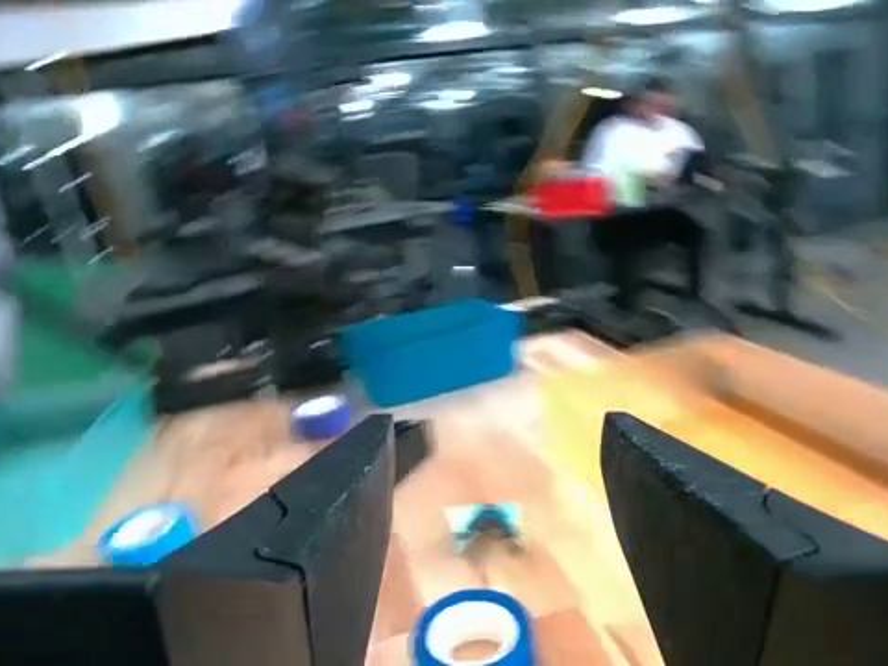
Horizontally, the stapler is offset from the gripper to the left.
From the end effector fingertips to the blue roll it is 26.0cm.
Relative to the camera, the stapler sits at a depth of 51.9cm.
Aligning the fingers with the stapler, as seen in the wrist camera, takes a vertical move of 21.2cm down.
